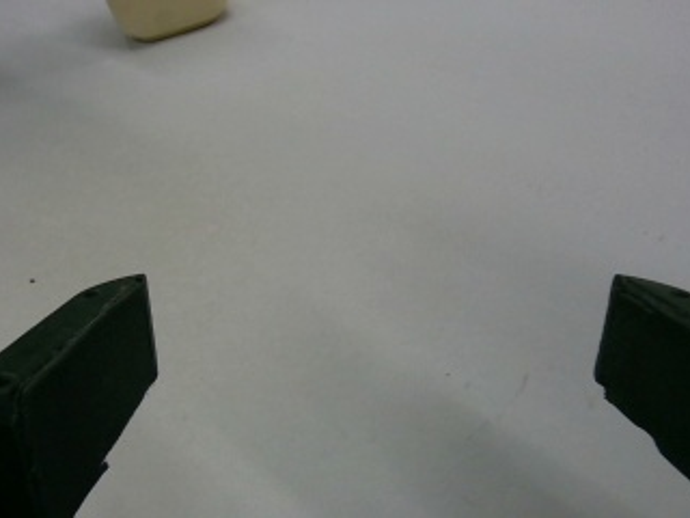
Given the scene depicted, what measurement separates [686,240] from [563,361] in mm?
71

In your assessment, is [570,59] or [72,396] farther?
[570,59]

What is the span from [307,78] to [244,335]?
0.174m

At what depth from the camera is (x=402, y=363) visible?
0.151m

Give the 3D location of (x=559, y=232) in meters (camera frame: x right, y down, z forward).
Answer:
(0.081, -0.010, 0.179)

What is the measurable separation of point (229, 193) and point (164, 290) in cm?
5.7

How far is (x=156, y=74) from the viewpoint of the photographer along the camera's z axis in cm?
30.2

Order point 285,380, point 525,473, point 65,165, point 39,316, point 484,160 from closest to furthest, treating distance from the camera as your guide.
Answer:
point 525,473, point 285,380, point 39,316, point 484,160, point 65,165

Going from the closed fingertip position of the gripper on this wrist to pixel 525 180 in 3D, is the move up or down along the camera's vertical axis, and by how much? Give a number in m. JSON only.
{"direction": "up", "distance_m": 0.040}

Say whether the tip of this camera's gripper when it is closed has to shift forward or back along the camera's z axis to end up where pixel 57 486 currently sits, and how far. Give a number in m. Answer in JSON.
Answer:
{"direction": "back", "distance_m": 0.050}

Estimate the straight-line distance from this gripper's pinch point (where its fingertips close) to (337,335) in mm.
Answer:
52

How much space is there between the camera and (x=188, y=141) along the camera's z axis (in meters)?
0.247

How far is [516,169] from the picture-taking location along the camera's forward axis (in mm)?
204

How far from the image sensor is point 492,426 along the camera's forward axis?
0.135 metres

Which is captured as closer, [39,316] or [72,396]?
[72,396]

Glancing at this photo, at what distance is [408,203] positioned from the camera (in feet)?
0.649

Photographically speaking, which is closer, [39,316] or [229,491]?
[229,491]

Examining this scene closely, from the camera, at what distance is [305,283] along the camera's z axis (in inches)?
6.93

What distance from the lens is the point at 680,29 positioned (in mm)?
263

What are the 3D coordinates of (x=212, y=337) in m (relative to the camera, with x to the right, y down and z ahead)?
(-0.047, 0.028, 0.165)

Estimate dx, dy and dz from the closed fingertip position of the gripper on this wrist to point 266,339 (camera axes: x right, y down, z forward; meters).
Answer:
(-0.033, 0.022, 0.049)

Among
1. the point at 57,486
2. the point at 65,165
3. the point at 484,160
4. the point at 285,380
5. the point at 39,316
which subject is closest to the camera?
the point at 57,486

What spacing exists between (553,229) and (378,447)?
0.106 m

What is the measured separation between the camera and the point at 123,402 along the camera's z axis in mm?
80

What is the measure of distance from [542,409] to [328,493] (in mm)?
65

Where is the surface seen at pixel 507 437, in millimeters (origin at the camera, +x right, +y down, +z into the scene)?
(46, 50, 133)

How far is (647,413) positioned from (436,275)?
0.095 metres
